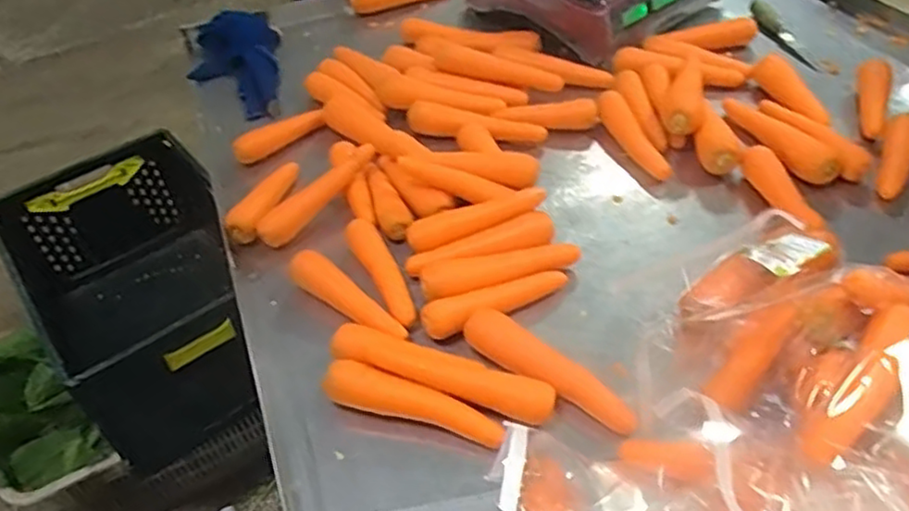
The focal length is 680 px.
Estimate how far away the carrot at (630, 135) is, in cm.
91.8
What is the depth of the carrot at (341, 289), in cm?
71.8
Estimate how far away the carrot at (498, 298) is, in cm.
71.9
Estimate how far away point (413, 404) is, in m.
0.61
